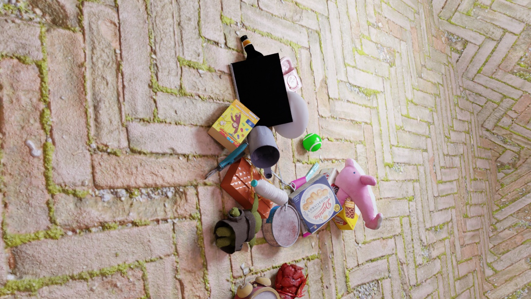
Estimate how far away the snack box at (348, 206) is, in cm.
140.4
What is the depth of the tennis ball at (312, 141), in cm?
132.8
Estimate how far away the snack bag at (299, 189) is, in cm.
128.9
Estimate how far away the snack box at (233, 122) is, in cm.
106.8
